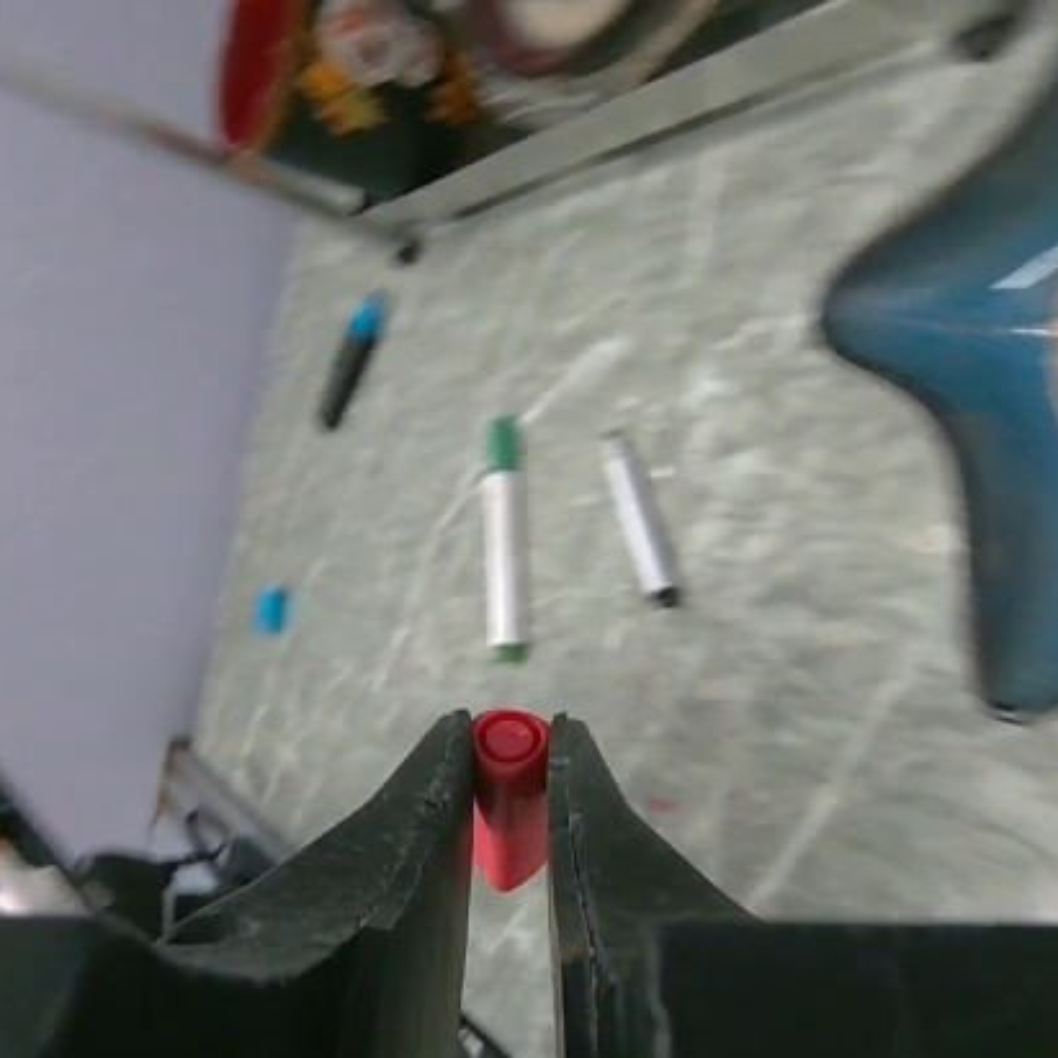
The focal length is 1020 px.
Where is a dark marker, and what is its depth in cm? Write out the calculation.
Pixel: (364, 323)
Endpoints: (327, 429), (377, 291)
Size in the image = sqrt((377 - 327)**2 + (429 - 291)**2) = 147 px
True size ~ 9.7 cm
Depth = focal length * true size / size in the image = 1020 * 9.7 / 147 = 67.3 cm
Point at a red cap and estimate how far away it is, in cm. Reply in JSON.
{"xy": [513, 740], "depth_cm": 14.3}
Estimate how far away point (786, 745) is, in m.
0.337
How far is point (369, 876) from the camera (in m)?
0.086
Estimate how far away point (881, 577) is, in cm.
31.7
